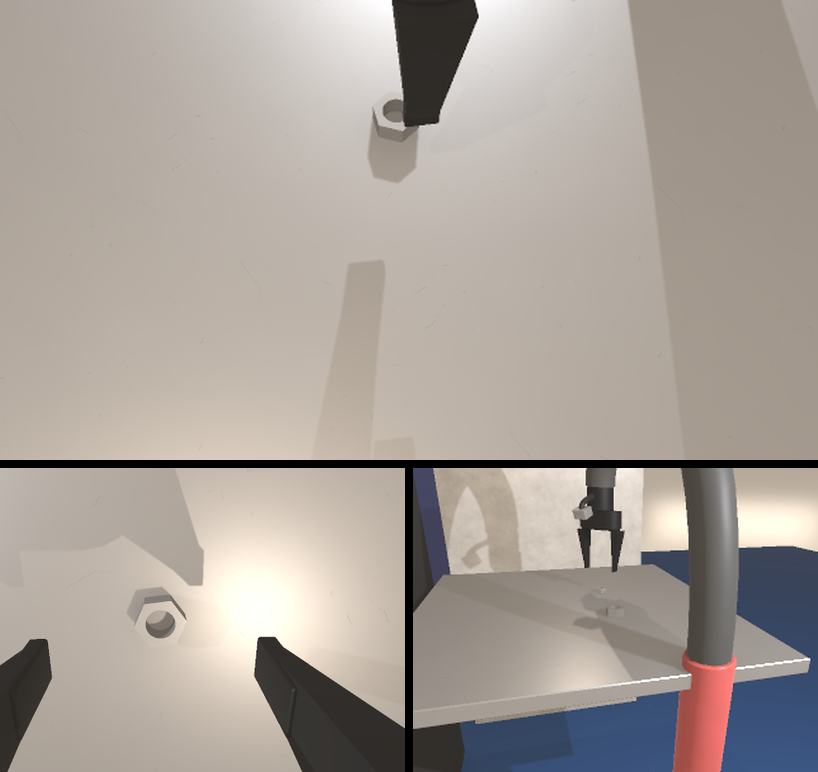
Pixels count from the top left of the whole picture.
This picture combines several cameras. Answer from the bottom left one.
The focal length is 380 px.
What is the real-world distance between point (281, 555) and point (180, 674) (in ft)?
0.30

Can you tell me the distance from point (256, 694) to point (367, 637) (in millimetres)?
75

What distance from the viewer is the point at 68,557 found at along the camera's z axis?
20.5 centimetres

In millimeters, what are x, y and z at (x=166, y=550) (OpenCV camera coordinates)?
(-21, -38, 211)

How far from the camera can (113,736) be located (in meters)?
0.25

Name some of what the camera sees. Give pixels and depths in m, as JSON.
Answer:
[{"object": "nut", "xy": [163, 634], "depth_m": 0.218}]

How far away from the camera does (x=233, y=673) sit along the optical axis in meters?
0.24

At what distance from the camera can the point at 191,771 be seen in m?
0.26

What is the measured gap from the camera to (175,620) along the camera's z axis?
0.690 feet

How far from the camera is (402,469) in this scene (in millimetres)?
213

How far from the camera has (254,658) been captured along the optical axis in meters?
0.24

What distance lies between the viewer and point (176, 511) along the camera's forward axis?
0.20 metres

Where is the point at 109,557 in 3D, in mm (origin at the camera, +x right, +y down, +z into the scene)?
(-52, -35, 208)
